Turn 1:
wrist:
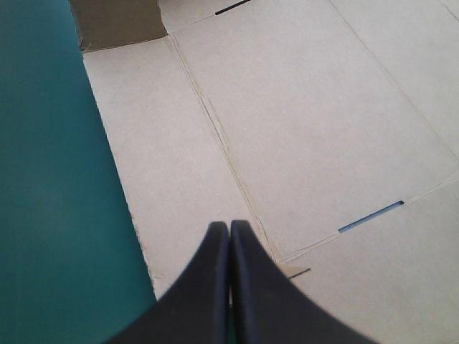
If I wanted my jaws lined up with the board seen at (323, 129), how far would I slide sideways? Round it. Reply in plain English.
Estimate: 0.09m to the right.

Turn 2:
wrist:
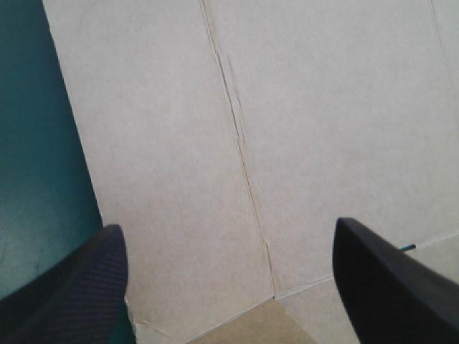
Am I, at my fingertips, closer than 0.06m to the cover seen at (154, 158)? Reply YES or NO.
NO.

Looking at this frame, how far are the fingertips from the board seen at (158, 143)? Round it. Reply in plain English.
Around 0.14m, I'd say.

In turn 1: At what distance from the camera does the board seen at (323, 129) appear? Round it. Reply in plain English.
It's roughly 0.34m from the lens.

